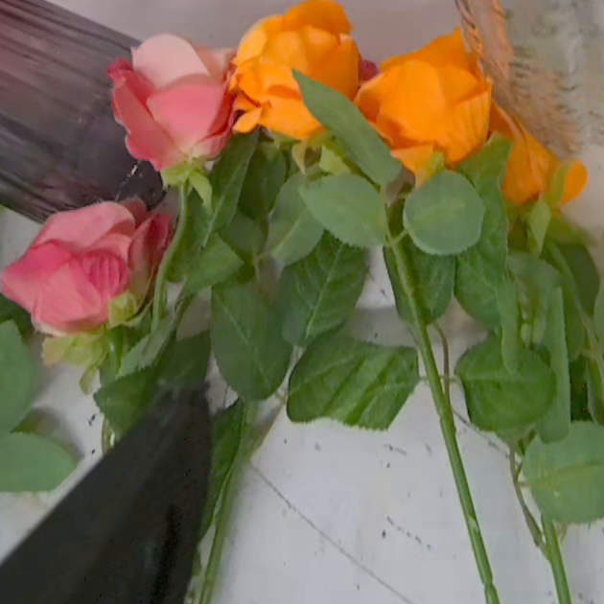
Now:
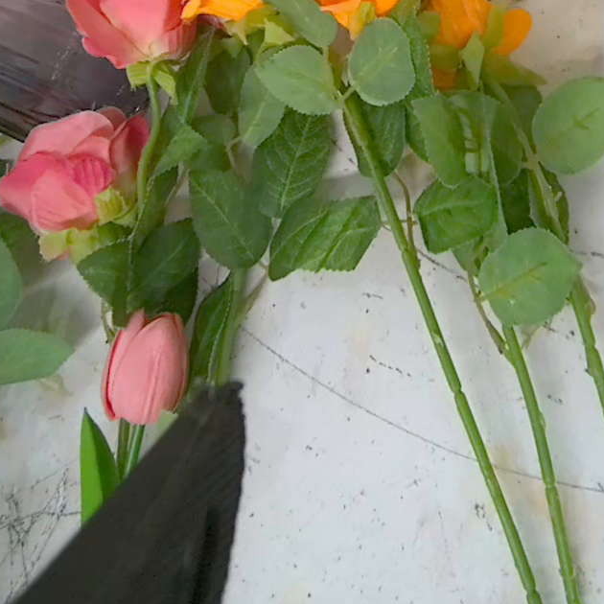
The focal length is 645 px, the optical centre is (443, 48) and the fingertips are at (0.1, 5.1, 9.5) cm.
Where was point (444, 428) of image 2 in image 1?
out of view
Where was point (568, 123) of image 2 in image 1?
out of view
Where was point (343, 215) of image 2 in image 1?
[379, 363]
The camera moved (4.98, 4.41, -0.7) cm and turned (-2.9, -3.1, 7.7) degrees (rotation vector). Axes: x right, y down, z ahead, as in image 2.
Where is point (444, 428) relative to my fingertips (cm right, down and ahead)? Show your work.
In image 1: out of view, so can't triangulate
Depth ~ 27.6 cm
Right of the camera ~ 0.0 cm
Down from the camera ~ 15.2 cm
Offset = (right, down, depth) - fingertips = (0.0, 15.2, 27.6) - (0.1, 5.1, 9.5) = (-0.1, 10.1, 18.1) cm
Would the fingertips close on that exact spot? no
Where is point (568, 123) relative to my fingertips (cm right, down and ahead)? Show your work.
In image 1: out of view, so can't triangulate
Depth ~ 27.0 cm
Right of the camera ~ 5.2 cm
Down from the camera ~ 2.9 cm
Offset = (right, down, depth) - fingertips = (5.2, 2.9, 27.0) - (0.1, 5.1, 9.5) = (5.1, -2.2, 17.5) cm
Would the fingertips close on that exact spot? no
